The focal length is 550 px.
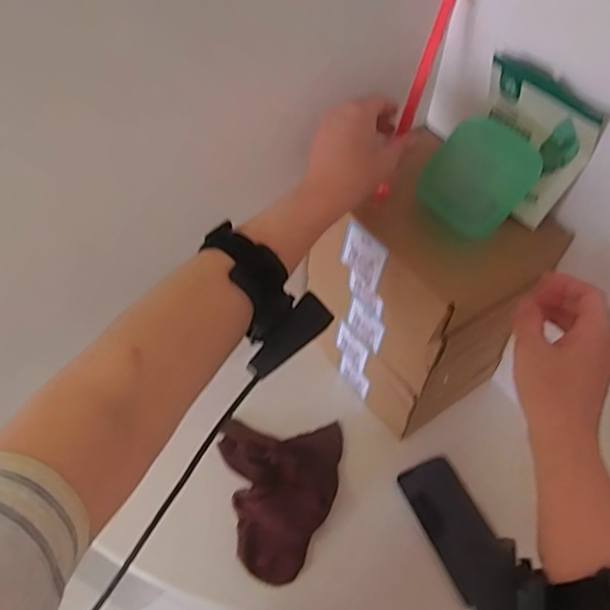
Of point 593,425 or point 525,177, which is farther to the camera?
point 525,177

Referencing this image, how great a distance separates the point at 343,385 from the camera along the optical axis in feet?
2.227

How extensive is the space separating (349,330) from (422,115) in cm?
25.0

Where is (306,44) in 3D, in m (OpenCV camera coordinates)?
(0.001, -0.238, 0.500)

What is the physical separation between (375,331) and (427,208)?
143 mm

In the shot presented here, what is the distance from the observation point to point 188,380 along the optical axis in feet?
1.119

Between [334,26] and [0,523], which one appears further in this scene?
[334,26]

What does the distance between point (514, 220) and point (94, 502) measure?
0.412m

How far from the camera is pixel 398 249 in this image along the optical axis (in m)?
0.479

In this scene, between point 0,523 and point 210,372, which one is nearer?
point 0,523

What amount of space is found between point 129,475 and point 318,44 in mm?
406

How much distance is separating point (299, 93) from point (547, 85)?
0.726 ft

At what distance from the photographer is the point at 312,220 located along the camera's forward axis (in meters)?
0.391

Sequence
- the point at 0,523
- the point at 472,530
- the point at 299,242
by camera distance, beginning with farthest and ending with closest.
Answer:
the point at 472,530
the point at 299,242
the point at 0,523

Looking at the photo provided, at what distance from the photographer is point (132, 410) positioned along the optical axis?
1.022 ft

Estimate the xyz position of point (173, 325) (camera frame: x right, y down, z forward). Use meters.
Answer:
(-0.077, 0.012, 0.320)

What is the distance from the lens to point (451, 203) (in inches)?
18.96

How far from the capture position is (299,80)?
0.522 metres

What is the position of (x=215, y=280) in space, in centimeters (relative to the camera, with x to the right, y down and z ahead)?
(-5.6, -1.5, 34.2)

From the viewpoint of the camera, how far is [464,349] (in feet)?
1.714

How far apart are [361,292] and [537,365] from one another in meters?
0.232

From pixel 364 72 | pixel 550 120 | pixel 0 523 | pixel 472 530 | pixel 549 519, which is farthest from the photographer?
pixel 472 530

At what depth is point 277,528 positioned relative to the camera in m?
0.558
